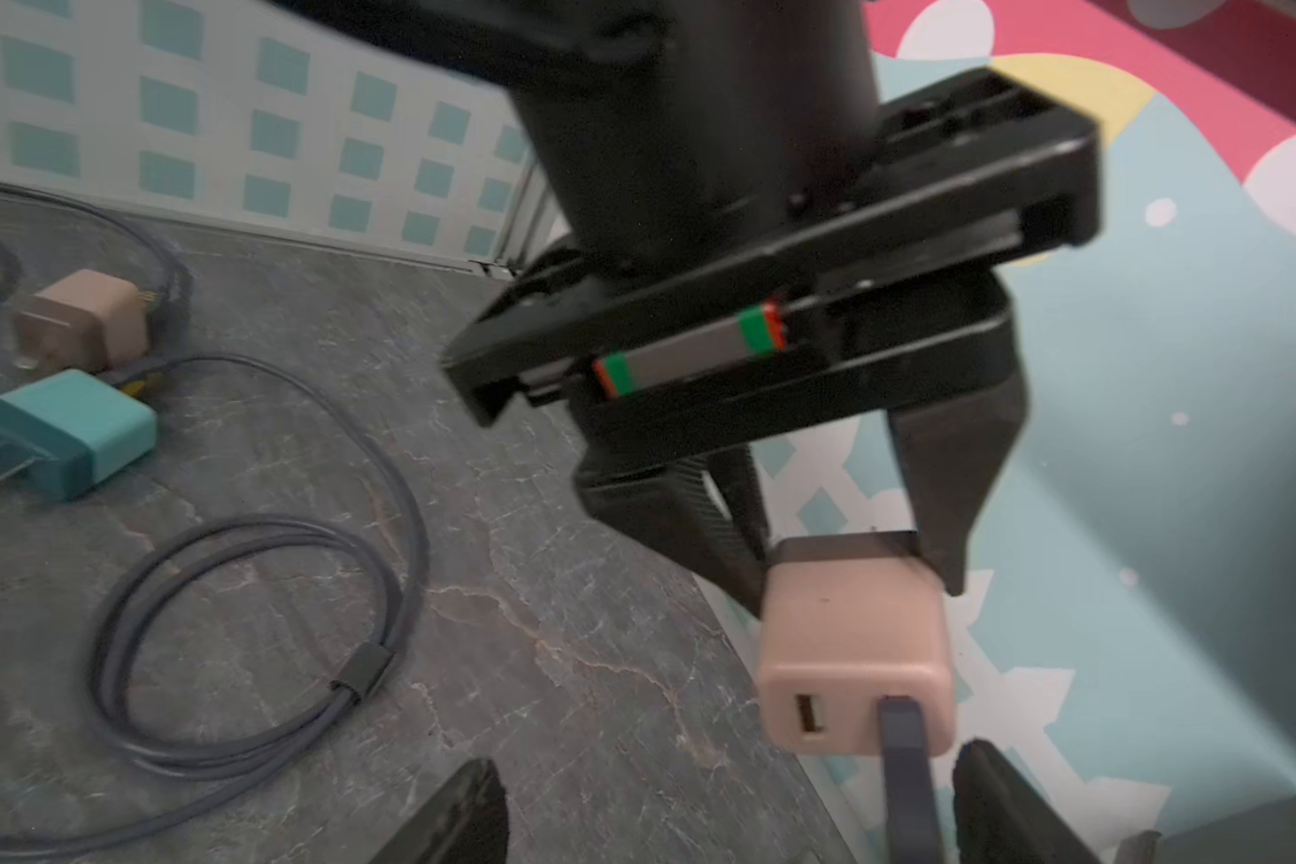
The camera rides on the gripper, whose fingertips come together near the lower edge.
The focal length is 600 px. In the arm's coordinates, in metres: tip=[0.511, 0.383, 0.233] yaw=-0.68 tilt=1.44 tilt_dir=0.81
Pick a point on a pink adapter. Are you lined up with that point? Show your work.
Pink adapter: pixel (850, 651)
Going straight down, the gripper lands: below the image
Gap right in the image ≈ 0.022 m
Gap up in the image ≈ 0.030 m
Image right, in the arm's axes = (cos(yaw), sin(yaw)) = (cos(-0.68), sin(-0.68)) = (0.778, -0.629)
Image up, in the arm's axes = (-sin(yaw), cos(yaw)) = (0.629, 0.778)
Move = gap right × image right + gap up × image up = 0.022 × (0.778, -0.629) + 0.030 × (0.629, 0.778) = (0.036, 0.010) m
Goal = tip + move = (0.511, 0.383) + (0.036, 0.010) = (0.547, 0.393) m
Distance to move = √(0.036² + 0.010²) = 0.037 m
Lined up (within 0.02 m)? 0.037 ≥ 0.02, so no
